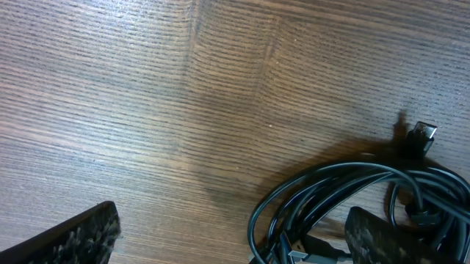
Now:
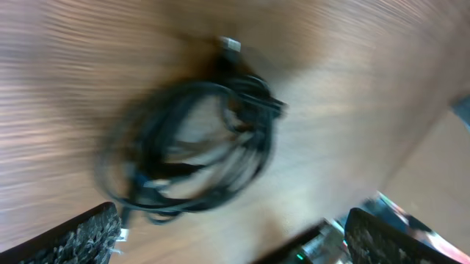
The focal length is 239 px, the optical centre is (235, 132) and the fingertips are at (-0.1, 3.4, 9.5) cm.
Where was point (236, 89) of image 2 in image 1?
[417, 181]
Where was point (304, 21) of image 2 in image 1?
out of view
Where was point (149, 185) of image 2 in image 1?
[290, 254]
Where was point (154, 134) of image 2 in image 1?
[307, 203]
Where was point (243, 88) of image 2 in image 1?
[428, 182]
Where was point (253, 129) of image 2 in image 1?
[432, 236]
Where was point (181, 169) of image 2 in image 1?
[320, 246]
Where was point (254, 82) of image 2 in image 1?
[446, 179]
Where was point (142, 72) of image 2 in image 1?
[316, 138]
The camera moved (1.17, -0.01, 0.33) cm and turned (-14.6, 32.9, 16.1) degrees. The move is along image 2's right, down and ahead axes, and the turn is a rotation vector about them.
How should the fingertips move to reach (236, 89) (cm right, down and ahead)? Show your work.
Same point in image 1: (417, 181)
Lens distortion: small, but the shift is too small to rely on once the turn is undone
Depth by eye ≈ 15.5 cm
Right of the camera = (x − centre x) × depth ÷ focal length = (236 − 235) × 15.5 ÷ 239 = 0.1 cm
Down from the camera = (y − centre y) × depth ÷ focal length = (89 − 132) × 15.5 ÷ 239 = -2.8 cm
From the fingertips = (right, down, depth) − fingertips = (0.1, -2.8, 15.5) − (-0.1, 3.4, 9.5) = (0.2, -6.2, 6.0) cm
Is that point where the fingertips would close? no
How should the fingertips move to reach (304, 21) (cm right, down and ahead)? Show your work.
Same point in image 1: out of view, so can't triangulate
Depth by eye ≈ 17.4 cm
Right of the camera = (x − centre x) × depth ÷ focal length = (304 − 235) × 17.4 ÷ 239 = 5.0 cm
Down from the camera = (y − centre y) × depth ÷ focal length = (21 − 132) × 17.4 ÷ 239 = -8.1 cm
From the fingertips = (right, down, depth) − fingertips = (5.0, -8.1, 17.4) − (-0.1, 3.4, 9.5) = (5.1, -11.5, 7.9) cm
Is that point where the fingertips would close? no
